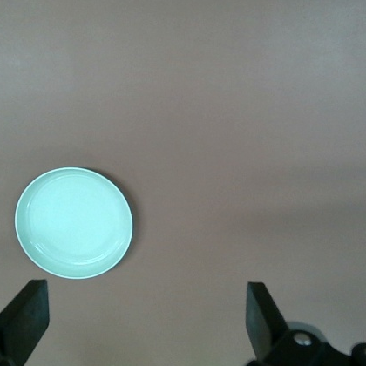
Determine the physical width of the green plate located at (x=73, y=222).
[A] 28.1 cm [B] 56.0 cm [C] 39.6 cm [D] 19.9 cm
[D] 19.9 cm
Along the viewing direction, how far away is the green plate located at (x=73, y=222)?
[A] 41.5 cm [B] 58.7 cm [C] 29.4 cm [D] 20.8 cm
[B] 58.7 cm
